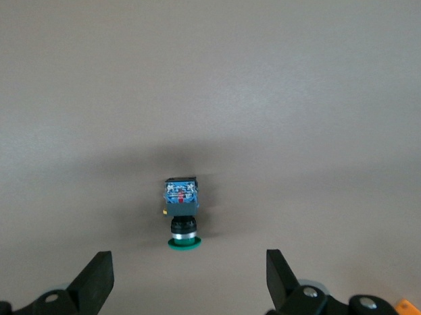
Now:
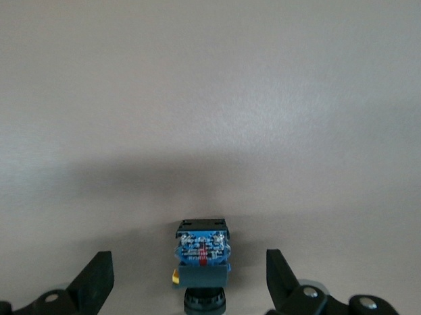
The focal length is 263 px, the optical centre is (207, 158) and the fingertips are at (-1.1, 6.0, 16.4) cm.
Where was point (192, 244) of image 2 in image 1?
[174, 190]
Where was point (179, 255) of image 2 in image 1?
[166, 197]
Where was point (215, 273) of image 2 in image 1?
[188, 207]
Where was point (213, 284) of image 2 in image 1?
[187, 214]
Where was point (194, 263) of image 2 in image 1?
[176, 201]
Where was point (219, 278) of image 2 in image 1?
[191, 210]
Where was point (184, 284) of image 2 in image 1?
[170, 214]
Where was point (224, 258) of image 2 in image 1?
[193, 198]
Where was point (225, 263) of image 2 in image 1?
[194, 201]
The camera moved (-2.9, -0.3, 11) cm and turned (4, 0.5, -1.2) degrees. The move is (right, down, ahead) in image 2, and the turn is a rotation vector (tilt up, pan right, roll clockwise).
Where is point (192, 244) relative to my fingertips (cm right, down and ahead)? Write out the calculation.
Same point in image 1: (174, 190)
Lens distortion: small
With the camera's turn undone = (174, 190) rotated by (-4, -0.5, 1.2) degrees = (170, 208)
Parallax in y = 208 - 244 = -36 px
Pixels from centre = 208 - 158 = 50 px
Depth = (focal length * move down - pixels from centre * move ahead) / parallax = (263 * (-0.3) - 50 * 11) / (-36) = (-78.9 - 550) / (-36) = -628.9 / (-36) = 17.5 cm
Right of the camera = (x - centre x) * depth / focal length = (192 - 207) * 17.5 / 263 = -1.0 cm
Down from the camera = (y - centre y) * depth / focal length = (244 - 158) * 17.5 / 263 = 5.7 cm
From the fingertips = (right, down, depth) - fingertips = (-1.0, 5.7, 17.5) - (-1.1, 6.0, 16.4) = (0.1, -0.3, 1.1) cm
Between the fingers? maybe
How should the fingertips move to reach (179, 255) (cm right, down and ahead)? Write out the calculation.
Same point in image 1: (166, 197)
Lens distortion: small
With the camera's turn undone = (166, 197) rotated by (-4, -0.5, 1.2) degrees = (162, 215)
Parallax in y = 215 - 255 = -40 px
Pixels from centre = 215 - 158 = 57 px
Depth = (focal length * move down - pixels from centre * move ahead) / parallax = (263 * (-0.3) - 57 * 11) / (-40) = (-78.9 - 627) / (-40) = -705.9 / (-40) = 17.6 cm
Right of the camera = (x - centre x) * depth / focal length = (179 - 207) * 17.6 / 263 = -1.9 cm
Down from the camera = (y - centre y) * depth / focal length = (255 - 158) * 17.6 / 263 = 6.5 cm
From the fingertips = (right, down, depth) - fingertips = (-1.9, 6.5, 17.6) - (-1.1, 6.0, 16.4) = (-0.8, 0.5, 1.2) cm
Between the fingers? maybe
